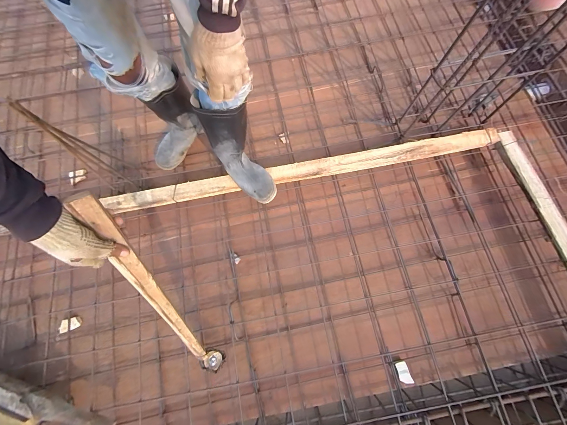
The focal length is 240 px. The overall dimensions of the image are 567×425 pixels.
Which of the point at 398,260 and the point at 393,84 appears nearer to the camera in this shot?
the point at 398,260

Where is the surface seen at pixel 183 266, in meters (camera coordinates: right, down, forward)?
(-0.379, 0.204, 0.919)

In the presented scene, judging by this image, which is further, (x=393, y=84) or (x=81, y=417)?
(x=393, y=84)

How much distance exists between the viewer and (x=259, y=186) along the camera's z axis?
33.87 inches

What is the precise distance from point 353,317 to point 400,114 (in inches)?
35.83

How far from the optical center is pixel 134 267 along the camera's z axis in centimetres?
49.1

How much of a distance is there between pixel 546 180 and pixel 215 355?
1.419 meters

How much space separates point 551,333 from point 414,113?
99.2cm

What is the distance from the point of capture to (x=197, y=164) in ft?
3.484

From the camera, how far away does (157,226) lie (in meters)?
1.003

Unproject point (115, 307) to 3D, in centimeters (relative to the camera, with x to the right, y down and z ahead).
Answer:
(-61.7, 34.8, 89.6)

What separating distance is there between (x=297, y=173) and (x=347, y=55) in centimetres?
75.9

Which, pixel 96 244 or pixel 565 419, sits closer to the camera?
pixel 96 244

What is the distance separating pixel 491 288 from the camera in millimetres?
913

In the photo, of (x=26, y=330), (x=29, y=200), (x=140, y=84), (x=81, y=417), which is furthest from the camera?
(x=26, y=330)

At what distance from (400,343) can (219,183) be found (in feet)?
2.875

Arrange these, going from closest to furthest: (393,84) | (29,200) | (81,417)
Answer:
(29,200)
(81,417)
(393,84)

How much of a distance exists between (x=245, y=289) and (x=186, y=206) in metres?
0.413

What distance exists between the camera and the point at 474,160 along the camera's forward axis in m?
1.043

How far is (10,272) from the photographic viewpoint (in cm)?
91.7

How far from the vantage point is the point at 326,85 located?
115.3cm

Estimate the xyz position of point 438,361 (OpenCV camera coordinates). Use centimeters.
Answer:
(53.8, 51.5, 84.4)

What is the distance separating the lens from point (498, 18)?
50.07 inches
